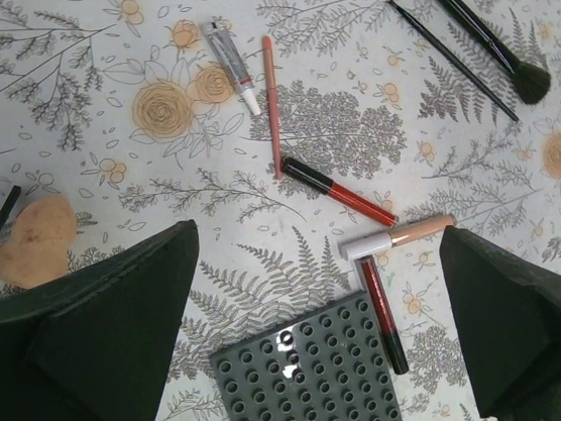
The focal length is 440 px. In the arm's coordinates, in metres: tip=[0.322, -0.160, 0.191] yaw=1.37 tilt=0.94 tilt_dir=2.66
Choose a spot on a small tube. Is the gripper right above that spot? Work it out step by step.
Small tube: at (217, 34)
Where the gripper would land: (233, 213)
Error right in the image ≈ -0.013 m
Error up in the image ≈ 0.126 m
Image right, in the arm's axes = (cos(yaw), sin(yaw)) = (cos(1.37), sin(1.37)) = (0.199, 0.980)
Image up, in the arm's axes = (-sin(yaw), cos(yaw)) = (-0.980, 0.199)
Move = error right × image right + error up × image up = -0.013 × (0.199, 0.980) + 0.126 × (-0.980, 0.199) = (-0.126, 0.012) m
Target = tip + move = (0.322, -0.160) + (-0.126, 0.012) = (0.196, -0.148) m
Length of the move = √((-0.126)² + 0.012²) = 0.127 m
Lined up (within 0.02 m)? 0.127 ≥ 0.02, so no
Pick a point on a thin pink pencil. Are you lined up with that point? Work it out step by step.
Thin pink pencil: at (267, 41)
Where the gripper would land: (233, 213)
Error right in the image ≈ 0.023 m
Error up in the image ≈ 0.127 m
Image right, in the arm's axes = (cos(yaw), sin(yaw)) = (cos(1.37), sin(1.37)) = (0.199, 0.980)
Image up, in the arm's axes = (-sin(yaw), cos(yaw)) = (-0.980, 0.199)
Move = error right × image right + error up × image up = 0.023 × (0.199, 0.980) + 0.127 × (-0.980, 0.199) = (-0.120, 0.048) m
Target = tip + move = (0.322, -0.160) + (-0.120, 0.048) = (0.202, -0.112) m
Length of the move = √((-0.120)² + 0.048²) = 0.129 m
Lined up (within 0.02 m)? 0.129 ≥ 0.02, so no
